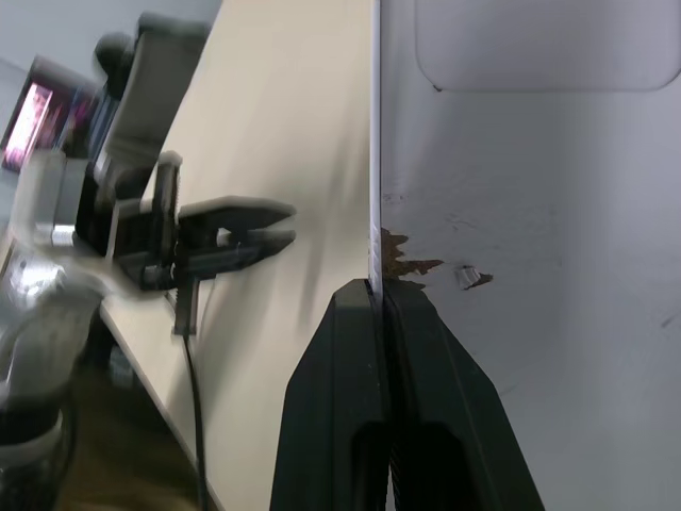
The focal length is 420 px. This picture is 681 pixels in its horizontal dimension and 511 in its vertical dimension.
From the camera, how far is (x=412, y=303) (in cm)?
7.8

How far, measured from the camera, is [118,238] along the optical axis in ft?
0.75

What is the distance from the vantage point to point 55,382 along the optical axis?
0.29m

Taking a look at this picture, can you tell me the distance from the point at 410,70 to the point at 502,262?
71 mm

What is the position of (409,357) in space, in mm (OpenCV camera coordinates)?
(12, 16, 66)

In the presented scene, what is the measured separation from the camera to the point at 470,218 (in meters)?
0.13

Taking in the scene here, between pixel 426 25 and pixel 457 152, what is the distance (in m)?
0.05

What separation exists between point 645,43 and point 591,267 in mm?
86

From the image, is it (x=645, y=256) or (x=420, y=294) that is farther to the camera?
(x=645, y=256)

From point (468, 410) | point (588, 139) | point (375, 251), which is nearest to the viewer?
point (468, 410)

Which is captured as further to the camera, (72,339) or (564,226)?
(72,339)

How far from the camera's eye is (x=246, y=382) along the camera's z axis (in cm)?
30.1

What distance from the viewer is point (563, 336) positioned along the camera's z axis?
0.379ft

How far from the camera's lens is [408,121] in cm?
13.6

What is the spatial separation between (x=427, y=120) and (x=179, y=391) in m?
0.32

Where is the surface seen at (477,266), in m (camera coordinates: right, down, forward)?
(0.042, 0.003, 0.124)

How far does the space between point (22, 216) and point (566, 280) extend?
222 mm

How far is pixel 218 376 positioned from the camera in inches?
12.82

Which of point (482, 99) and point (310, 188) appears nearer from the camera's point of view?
point (482, 99)

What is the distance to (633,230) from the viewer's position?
0.12 metres

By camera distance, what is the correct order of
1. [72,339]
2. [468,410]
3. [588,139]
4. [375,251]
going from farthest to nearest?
[72,339] > [588,139] > [375,251] > [468,410]

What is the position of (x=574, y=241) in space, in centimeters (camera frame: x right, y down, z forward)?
(7.1, -0.4, 12.3)
